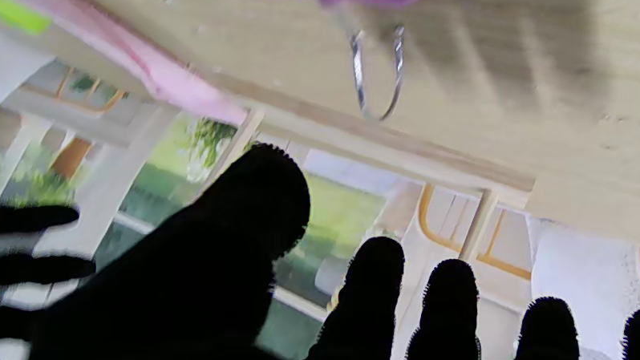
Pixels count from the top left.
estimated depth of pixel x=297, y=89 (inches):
14
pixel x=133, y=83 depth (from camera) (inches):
25
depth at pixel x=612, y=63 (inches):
6
